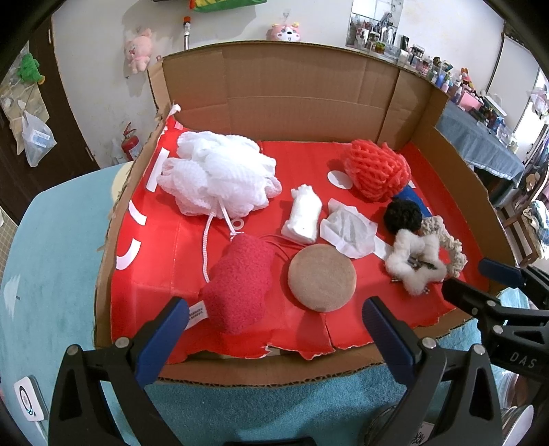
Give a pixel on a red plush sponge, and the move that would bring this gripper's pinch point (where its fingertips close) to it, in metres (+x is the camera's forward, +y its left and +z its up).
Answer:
(240, 285), offset (0.003, 0.022, 0.004)

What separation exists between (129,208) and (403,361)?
0.617ft

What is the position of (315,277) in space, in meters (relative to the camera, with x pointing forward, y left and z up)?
(0.152, -0.030, -0.029)

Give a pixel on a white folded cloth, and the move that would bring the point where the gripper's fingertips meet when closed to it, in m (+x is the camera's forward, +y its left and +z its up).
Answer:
[304, 216], offset (0.037, -0.024, 0.052)

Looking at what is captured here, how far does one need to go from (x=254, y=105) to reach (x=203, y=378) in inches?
10.44

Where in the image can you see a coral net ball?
(374, 172)

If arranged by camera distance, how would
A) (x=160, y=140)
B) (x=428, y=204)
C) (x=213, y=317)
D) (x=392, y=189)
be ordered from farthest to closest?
(x=428, y=204)
(x=392, y=189)
(x=160, y=140)
(x=213, y=317)

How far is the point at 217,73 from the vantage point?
0.170 metres

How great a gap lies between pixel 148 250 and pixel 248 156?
0.106 meters

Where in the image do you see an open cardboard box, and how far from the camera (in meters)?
(292, 103), 0.215 meters

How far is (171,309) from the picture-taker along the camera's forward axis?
0.088 meters

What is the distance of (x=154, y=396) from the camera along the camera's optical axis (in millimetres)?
110

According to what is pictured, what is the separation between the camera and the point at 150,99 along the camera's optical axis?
876 millimetres

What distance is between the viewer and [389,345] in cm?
7.2

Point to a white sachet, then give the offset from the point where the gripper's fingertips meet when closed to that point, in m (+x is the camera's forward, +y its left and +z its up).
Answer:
(348, 230), offset (0.040, -0.063, 0.041)

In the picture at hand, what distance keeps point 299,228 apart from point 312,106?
167mm

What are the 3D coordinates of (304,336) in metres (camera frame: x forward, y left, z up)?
(0.139, -0.021, -0.071)

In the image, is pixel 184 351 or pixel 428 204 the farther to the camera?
pixel 428 204

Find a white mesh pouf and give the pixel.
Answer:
(216, 178)

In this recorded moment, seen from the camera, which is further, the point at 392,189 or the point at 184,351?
the point at 392,189

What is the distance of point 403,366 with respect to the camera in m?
0.059

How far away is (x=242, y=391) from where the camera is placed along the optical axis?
122 millimetres

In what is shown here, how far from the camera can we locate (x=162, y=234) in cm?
15.6
